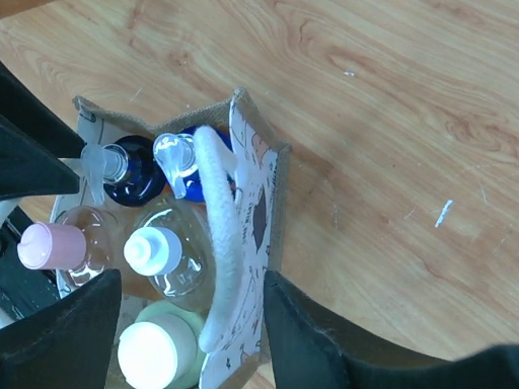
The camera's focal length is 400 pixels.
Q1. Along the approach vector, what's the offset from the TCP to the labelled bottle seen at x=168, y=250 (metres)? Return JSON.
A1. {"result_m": 0.062}

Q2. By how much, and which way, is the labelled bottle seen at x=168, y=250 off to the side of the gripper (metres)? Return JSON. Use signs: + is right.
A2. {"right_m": -0.017}

